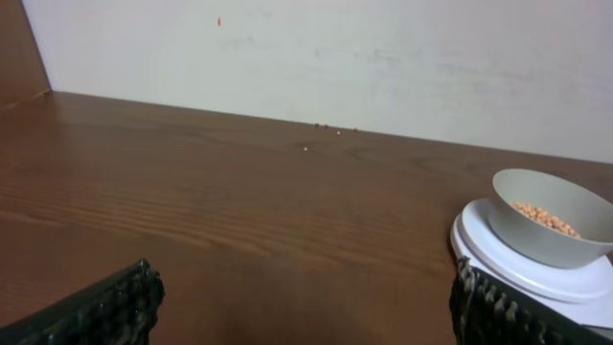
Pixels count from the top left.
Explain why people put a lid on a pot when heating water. A lid traps heat and steam, so the water boils faster.
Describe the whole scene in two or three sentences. A mostly empty wooden tabletop stretches back to a plain wall. On the right, a bowl holding small, round, tan pieces rests on a white base. Two dark gripper fingers reach in from the bottom corners.
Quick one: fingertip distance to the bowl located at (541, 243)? 28 cm.
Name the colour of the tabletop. The tabletop is dark brown.
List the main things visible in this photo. Bowl of small round pieces, white base, table, wall, gripper fingers
